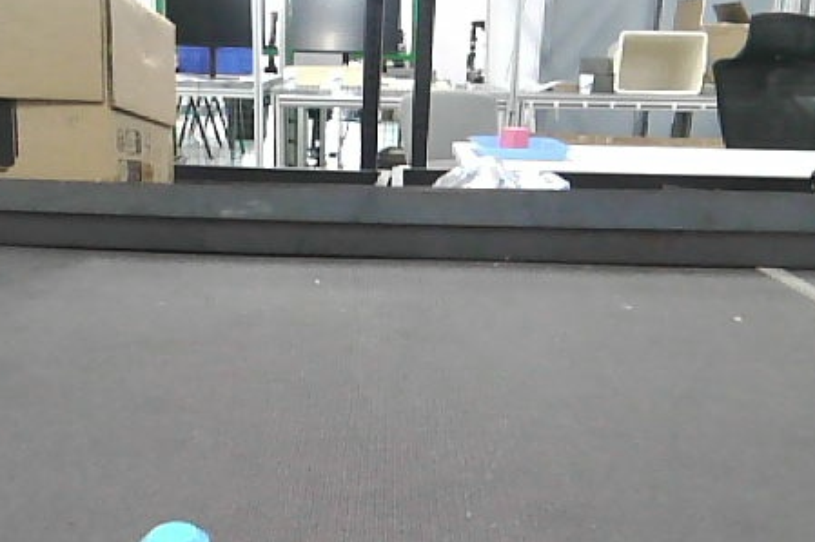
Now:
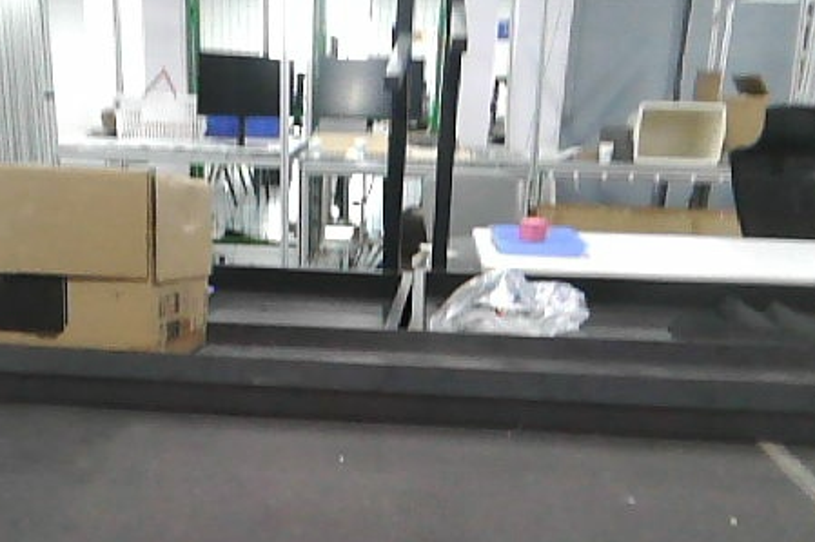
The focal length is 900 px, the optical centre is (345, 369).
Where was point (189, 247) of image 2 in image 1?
[150, 84]
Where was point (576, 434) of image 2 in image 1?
[566, 263]
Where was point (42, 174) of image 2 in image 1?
out of view
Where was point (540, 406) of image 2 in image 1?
[528, 235]
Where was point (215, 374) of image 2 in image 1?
[179, 206]
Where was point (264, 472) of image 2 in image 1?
[233, 291]
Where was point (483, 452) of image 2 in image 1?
[469, 276]
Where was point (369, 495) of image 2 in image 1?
[347, 306]
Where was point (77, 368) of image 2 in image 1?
[30, 203]
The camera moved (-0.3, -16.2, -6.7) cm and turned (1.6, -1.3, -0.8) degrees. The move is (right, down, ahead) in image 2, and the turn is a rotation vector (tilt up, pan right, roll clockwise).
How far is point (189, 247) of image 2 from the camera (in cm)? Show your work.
Match in image 1: (150, 84)
Lens distortion: small
Without the rotation = (150, 84) rotated by (-1.6, 1.3, 0.8) degrees = (177, 110)
Disparity in y = 110 − 247 = -137 px
Pixels from centre = 110 − 369 = -259 px
Depth = (focal length × move down − pixels from centre × move ahead) / disparity = (900 × (-16.2) − (-259) × (-6.7)) / (-137) = (-14580 − 1735.3) / (-137) = -16315.3 / (-137) = 119.1 cm
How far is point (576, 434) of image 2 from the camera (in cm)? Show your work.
Match in image 1: (566, 263)
Lens distortion: small
Without the rotation = (566, 263) rotated by (-1.6, 1.3, 0.8) degrees = (588, 291)
Disparity in y = 291 − 434 = -143 px
Pixels from centre = 291 − 369 = -78 px
Depth = (focal length × move down − pixels from centre × move ahead) / disparity = (900 × (-16.2) − (-78) × (-6.7)) / (-143) = (-14580 − 522.6) / (-143) = -15102.6 / (-143) = 105.6 cm
